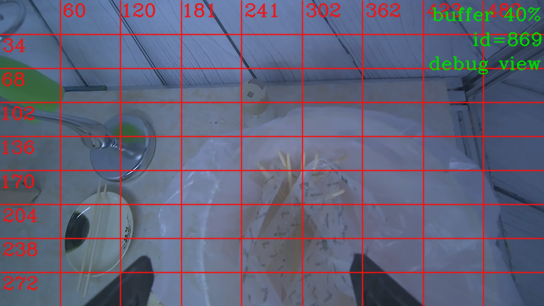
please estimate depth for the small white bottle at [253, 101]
327 millimetres
